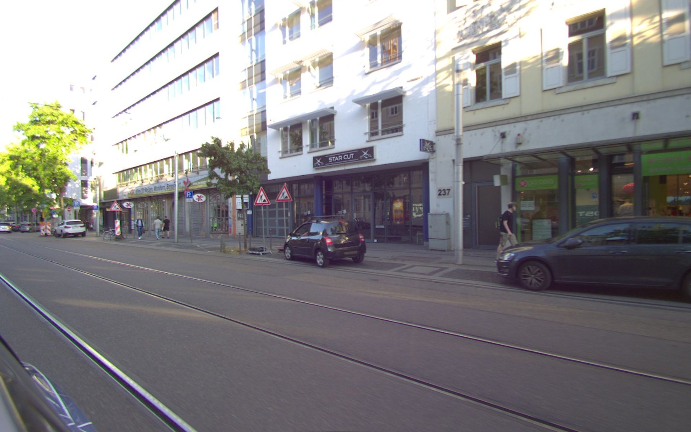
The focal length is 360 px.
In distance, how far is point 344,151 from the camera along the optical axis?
17364 mm

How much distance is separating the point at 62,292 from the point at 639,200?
16.1 metres

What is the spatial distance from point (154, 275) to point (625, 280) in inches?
427

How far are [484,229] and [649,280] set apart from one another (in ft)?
23.9

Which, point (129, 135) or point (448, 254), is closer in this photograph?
point (448, 254)

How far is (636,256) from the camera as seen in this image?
255 inches

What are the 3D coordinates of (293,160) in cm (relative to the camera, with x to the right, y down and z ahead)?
(-263, -297, 2006)

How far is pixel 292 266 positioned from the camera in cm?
1187

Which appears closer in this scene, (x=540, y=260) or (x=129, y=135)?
(x=540, y=260)

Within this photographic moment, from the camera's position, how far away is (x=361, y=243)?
11569 mm

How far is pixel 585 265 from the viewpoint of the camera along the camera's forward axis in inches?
272

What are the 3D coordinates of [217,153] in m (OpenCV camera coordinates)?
(-5.25, -2.55, 15.34)

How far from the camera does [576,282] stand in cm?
706

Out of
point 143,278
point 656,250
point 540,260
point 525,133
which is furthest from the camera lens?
point 525,133

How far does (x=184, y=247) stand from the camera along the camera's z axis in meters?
20.9

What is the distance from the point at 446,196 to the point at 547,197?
5.51 m

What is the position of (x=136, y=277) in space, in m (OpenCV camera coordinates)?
(-5.40, 1.61, 9.51)

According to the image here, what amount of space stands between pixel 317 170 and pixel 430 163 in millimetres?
6083

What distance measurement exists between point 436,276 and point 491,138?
20.0 ft

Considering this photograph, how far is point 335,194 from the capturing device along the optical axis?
19773 millimetres

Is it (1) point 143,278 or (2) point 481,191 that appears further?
(2) point 481,191

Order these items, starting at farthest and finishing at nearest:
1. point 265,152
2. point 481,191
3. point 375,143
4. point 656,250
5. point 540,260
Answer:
point 265,152 → point 375,143 → point 481,191 → point 540,260 → point 656,250

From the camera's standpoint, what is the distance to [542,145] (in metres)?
11.8
